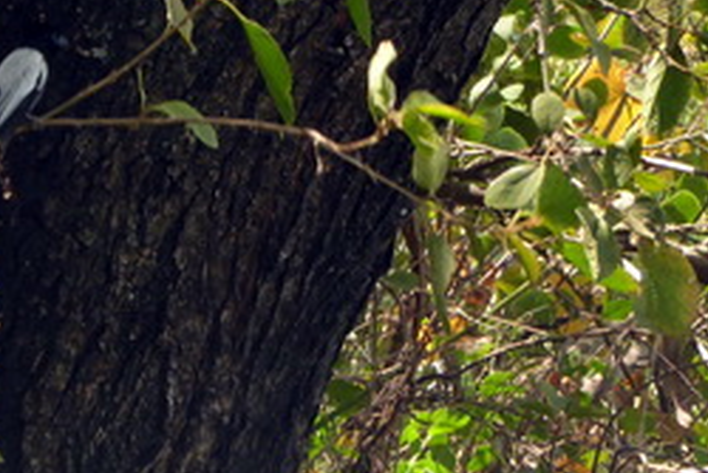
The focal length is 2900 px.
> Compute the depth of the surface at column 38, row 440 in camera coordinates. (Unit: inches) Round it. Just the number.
83
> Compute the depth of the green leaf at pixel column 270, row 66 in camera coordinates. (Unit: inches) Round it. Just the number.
76
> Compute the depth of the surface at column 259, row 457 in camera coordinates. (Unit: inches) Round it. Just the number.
86
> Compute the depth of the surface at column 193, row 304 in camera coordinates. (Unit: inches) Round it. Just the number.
84
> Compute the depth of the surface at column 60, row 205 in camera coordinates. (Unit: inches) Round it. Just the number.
83
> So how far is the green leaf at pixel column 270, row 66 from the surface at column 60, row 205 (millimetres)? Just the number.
257
